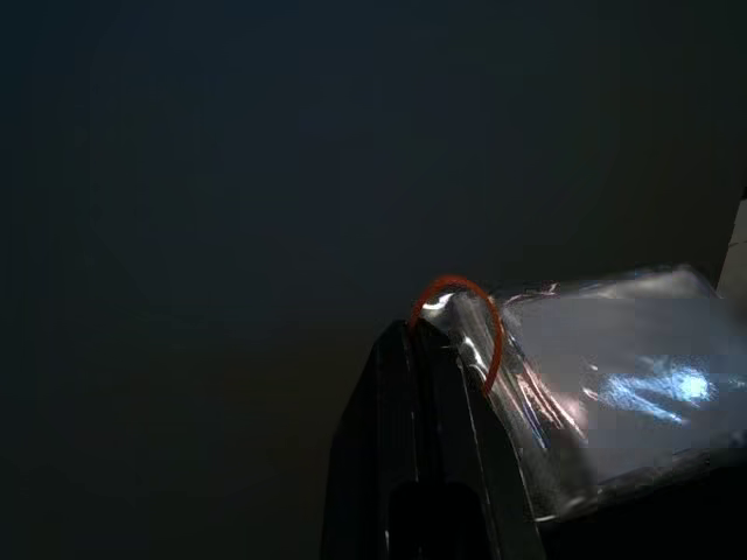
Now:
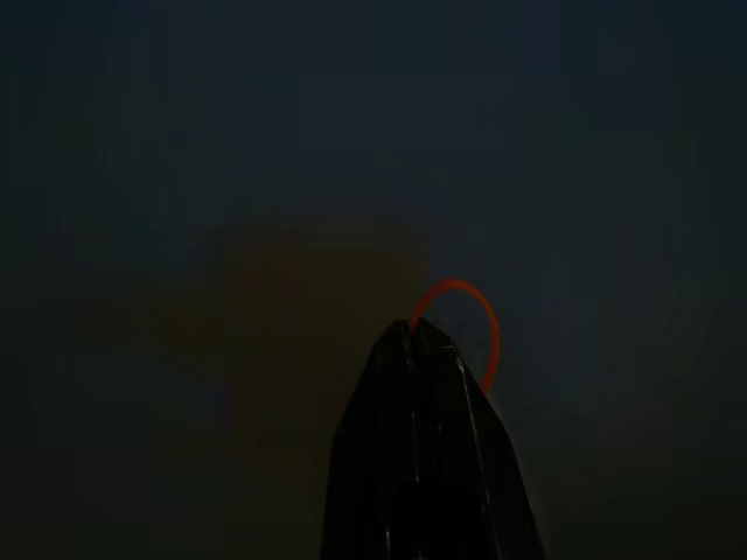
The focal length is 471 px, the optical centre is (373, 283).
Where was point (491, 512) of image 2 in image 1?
on the gripper
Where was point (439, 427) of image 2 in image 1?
on the gripper
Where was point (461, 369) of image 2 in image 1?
on the gripper
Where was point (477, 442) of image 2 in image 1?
on the gripper
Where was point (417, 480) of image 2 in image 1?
on the gripper
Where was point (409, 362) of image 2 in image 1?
on the gripper
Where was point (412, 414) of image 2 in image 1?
on the gripper
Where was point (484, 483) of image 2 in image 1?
on the gripper
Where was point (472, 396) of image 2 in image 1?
on the gripper
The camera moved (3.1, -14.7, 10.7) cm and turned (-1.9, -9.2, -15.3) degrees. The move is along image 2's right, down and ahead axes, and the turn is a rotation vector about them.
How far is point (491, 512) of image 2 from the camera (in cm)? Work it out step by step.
Same point in image 1: it moves with the camera, so can't triangulate
Estimated depth ~ 6.3 cm
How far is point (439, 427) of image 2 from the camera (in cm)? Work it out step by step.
Same point in image 1: it moves with the camera, so can't triangulate
Estimated depth ~ 7.2 cm
